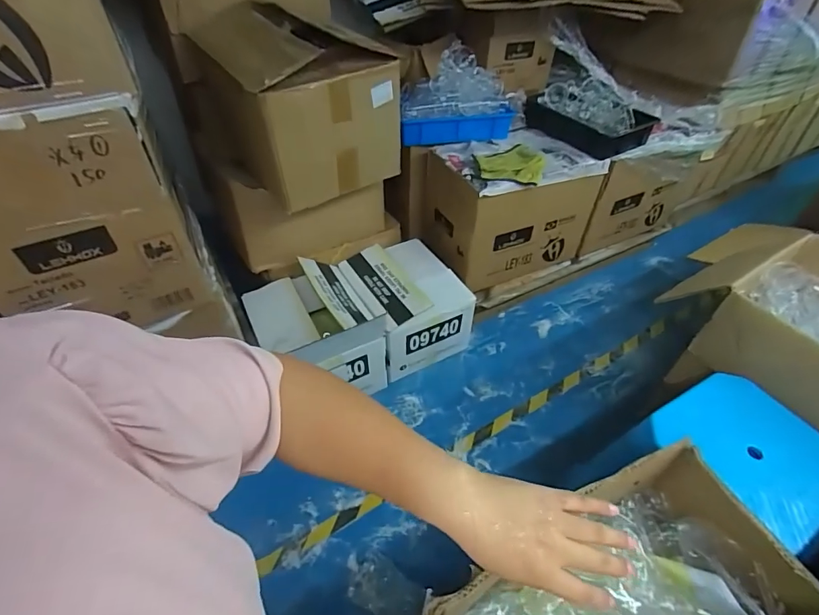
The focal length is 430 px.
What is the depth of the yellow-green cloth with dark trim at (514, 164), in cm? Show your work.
Edge pixels: (473, 158), (544, 166)
Actual size ≈ 23.2 cm
Size in the image = √((544 - 473)² + (166 - 158)²) = 71 px
Distance = focal length × actual size / size in the image = 430 × 23.2 / 71 = 140.5 cm
